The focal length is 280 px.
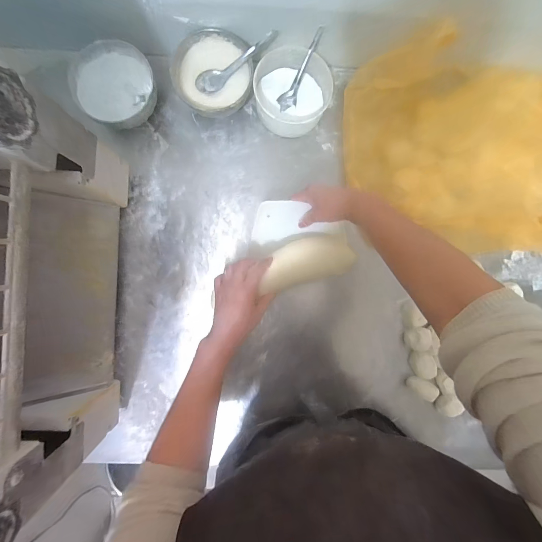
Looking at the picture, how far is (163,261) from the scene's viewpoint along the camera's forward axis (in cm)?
53.0

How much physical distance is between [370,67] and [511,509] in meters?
0.614

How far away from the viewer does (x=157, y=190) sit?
53.5cm

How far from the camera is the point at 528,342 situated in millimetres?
219

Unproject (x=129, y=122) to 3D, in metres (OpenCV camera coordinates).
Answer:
(-0.250, -0.262, 0.486)

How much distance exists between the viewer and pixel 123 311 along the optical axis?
20.70 inches

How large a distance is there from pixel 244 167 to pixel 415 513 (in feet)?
1.725

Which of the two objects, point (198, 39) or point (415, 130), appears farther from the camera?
point (415, 130)

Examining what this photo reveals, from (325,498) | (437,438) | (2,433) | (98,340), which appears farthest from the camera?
(437,438)

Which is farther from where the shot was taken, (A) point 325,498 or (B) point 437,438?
(B) point 437,438

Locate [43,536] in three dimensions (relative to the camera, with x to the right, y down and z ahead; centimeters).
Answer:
(-64.4, 75.2, 78.2)

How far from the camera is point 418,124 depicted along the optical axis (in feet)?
1.750

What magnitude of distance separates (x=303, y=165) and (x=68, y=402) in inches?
21.89

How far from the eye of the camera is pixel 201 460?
349 millimetres

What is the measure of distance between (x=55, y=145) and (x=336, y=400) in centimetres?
58.0

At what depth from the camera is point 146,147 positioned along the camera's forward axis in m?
0.536

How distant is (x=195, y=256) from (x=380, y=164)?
404 millimetres

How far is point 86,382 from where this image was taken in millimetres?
434

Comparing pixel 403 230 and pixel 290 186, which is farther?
pixel 290 186

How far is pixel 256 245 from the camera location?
52.9cm

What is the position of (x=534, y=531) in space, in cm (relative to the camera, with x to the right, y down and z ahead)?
(16.2, 16.0, 16.9)

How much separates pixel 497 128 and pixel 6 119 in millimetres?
717

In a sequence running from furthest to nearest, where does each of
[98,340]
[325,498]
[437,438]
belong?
[437,438]
[98,340]
[325,498]
